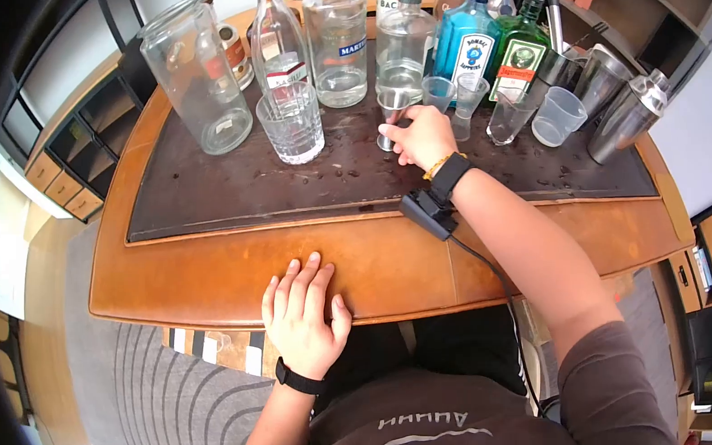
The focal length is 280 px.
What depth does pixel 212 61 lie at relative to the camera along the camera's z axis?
1.295ft

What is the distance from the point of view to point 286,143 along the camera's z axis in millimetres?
362

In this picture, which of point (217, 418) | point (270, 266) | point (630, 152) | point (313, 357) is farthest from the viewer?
point (217, 418)

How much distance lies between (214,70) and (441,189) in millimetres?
452

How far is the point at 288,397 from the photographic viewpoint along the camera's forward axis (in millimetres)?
277

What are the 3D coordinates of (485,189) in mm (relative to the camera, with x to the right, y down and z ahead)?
(128, -34, 254)

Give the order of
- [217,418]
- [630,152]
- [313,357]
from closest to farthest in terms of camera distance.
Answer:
[313,357], [630,152], [217,418]

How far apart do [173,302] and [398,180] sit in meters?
0.377

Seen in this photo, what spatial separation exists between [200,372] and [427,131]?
4.534 feet

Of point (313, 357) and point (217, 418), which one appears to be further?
point (217, 418)

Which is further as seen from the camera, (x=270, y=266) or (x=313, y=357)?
(x=270, y=266)

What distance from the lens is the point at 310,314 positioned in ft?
0.909

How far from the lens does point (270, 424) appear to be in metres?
0.268

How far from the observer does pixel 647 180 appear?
342 millimetres

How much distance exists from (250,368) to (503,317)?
70.7 centimetres

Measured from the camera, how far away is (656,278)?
800 millimetres

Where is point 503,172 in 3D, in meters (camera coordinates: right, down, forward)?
(0.229, -0.082, 0.386)

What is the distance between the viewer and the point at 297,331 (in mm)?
276

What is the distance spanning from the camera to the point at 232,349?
73.7cm

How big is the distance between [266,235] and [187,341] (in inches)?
29.26

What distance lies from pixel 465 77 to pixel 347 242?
0.311 metres

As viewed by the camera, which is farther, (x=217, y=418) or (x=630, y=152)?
(x=217, y=418)

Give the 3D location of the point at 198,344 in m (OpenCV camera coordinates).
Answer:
(-0.554, 0.393, 0.766)
